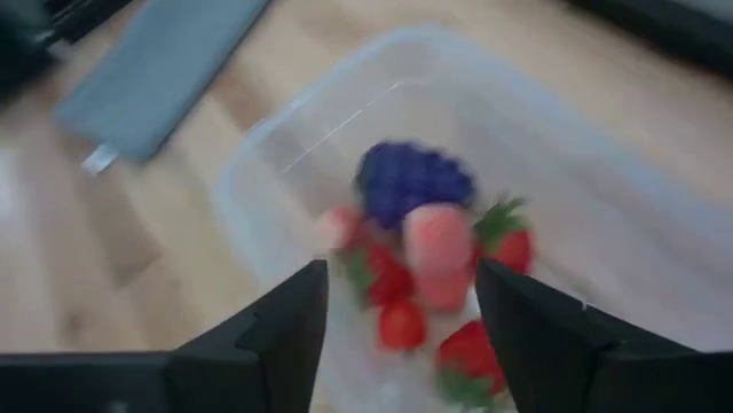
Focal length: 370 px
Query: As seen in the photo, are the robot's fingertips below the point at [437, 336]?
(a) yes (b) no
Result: (b)
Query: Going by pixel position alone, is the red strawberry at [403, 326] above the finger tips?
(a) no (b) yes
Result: (a)
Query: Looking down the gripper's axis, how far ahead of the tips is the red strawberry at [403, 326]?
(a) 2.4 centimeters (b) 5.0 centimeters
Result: (b)
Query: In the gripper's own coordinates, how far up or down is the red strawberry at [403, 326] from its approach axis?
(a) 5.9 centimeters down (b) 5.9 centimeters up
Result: (a)
